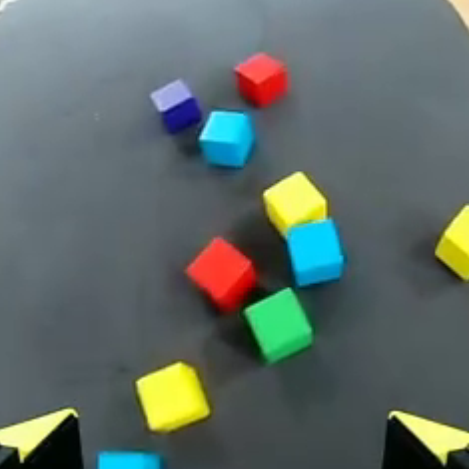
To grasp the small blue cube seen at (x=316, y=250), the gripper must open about 32mm.
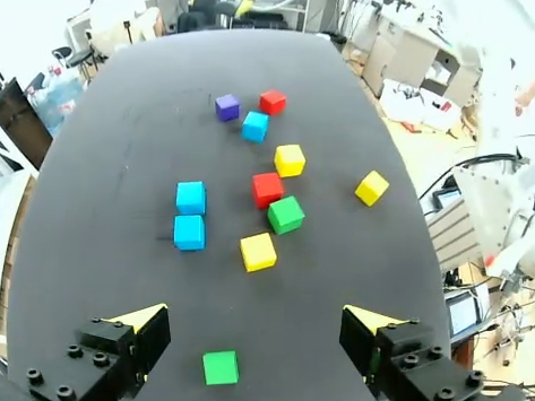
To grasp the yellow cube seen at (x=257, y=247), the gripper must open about 33mm.
